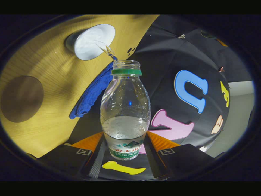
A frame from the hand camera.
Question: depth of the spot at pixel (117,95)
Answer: I'd say 95 millimetres.

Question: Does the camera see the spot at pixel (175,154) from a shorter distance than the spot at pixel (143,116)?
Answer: yes

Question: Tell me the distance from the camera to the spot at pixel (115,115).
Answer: 95 millimetres.

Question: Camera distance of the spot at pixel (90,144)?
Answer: Its depth is about 92 millimetres.

